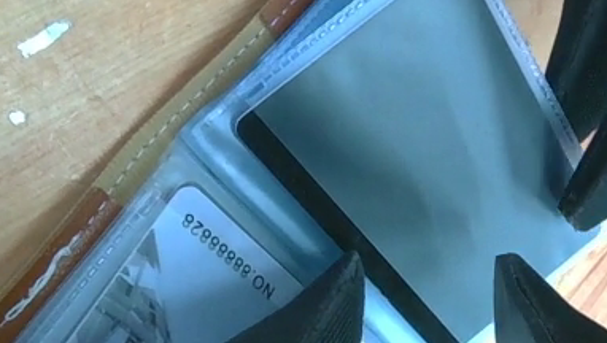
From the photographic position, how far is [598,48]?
0.452 feet

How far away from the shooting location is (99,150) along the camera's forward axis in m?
0.126

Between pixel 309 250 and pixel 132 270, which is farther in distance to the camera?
pixel 309 250

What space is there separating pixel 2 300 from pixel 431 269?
84 mm

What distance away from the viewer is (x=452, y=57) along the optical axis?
0.138m

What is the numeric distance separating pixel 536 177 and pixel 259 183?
0.064 meters

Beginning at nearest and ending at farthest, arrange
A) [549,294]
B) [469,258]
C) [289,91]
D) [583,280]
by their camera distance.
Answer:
1. [549,294]
2. [289,91]
3. [469,258]
4. [583,280]

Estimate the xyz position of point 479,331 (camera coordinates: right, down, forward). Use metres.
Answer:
(0.044, 0.040, 0.165)

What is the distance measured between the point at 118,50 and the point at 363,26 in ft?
0.144

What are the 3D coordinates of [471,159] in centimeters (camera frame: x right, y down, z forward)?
(3.7, -0.3, 14.7)

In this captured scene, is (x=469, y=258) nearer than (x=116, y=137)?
No

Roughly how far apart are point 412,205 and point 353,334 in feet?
0.101

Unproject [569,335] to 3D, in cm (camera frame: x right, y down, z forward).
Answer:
(3.7, 2.3, 9.1)

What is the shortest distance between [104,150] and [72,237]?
0.051 ft

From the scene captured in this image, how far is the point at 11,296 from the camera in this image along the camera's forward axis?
0.389ft

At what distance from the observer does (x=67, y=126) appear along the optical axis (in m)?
0.122

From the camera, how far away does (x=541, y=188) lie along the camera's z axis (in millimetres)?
153

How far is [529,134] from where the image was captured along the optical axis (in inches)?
5.81

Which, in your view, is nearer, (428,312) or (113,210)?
(113,210)

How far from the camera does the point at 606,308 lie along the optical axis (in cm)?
23.7

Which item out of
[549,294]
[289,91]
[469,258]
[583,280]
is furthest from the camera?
[583,280]

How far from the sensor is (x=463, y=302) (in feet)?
0.523

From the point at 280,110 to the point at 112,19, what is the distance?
32mm
